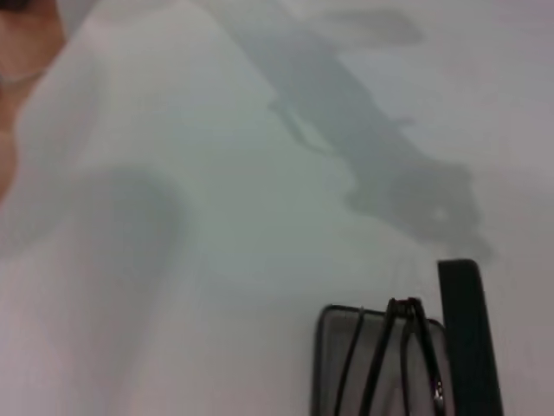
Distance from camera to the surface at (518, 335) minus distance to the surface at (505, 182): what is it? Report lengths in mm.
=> -67 millimetres
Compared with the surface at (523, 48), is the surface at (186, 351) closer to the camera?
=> Yep
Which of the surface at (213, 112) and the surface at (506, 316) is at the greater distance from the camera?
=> The surface at (213, 112)
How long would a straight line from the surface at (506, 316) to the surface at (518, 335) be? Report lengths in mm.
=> 13 millimetres
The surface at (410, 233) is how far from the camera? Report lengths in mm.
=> 346 millimetres
